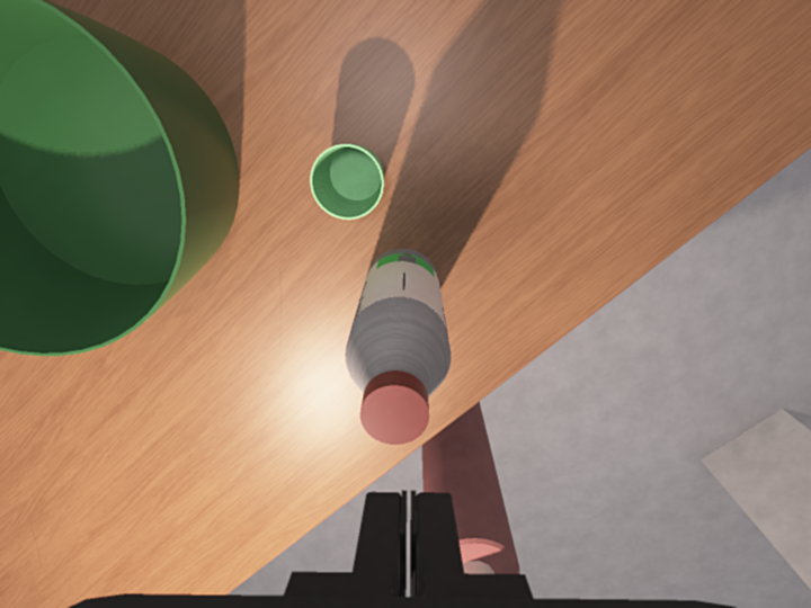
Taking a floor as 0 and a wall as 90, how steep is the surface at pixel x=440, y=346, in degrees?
67 degrees

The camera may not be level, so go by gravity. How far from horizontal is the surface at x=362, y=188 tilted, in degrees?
0 degrees

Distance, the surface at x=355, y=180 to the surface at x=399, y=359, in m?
0.168m

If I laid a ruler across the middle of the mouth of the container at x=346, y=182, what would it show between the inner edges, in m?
0.043m

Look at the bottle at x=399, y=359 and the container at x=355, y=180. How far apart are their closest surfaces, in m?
0.039m

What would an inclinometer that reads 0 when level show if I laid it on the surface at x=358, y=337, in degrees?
67 degrees

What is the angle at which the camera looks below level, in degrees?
69 degrees

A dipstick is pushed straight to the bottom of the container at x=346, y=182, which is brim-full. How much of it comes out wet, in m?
0.052m

